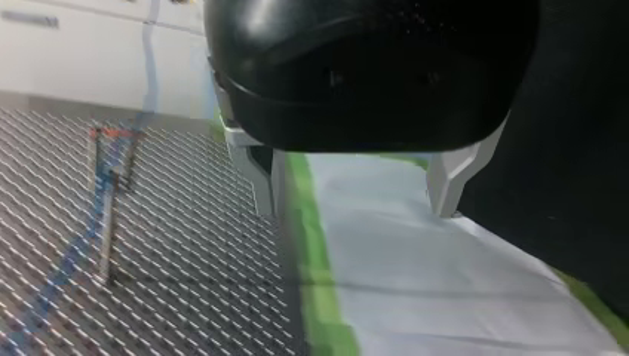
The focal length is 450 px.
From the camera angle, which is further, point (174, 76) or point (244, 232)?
point (174, 76)

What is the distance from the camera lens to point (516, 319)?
1.878 ft

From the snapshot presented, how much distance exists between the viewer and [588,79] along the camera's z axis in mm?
610

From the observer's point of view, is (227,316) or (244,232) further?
(244,232)

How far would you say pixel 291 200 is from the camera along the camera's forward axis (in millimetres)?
647

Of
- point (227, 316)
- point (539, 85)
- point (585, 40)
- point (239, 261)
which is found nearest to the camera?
point (227, 316)

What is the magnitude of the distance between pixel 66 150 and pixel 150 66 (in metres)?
0.62

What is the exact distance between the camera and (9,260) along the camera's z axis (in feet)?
1.40

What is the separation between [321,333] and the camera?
0.46 m

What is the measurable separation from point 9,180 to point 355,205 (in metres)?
0.45

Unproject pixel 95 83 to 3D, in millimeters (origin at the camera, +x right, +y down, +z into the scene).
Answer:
(-570, -276, 1152)

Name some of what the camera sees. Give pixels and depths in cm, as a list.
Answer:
- thin post (110,223): 40.1 cm
- white sheet (423,282): 58.5 cm

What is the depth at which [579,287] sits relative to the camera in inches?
26.50

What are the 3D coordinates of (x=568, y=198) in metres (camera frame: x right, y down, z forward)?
(0.367, 0.009, 0.666)

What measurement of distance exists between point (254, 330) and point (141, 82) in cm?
93.8

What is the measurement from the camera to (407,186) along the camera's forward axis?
815 millimetres

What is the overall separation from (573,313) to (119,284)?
0.57 m

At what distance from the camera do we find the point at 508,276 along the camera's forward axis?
653 millimetres
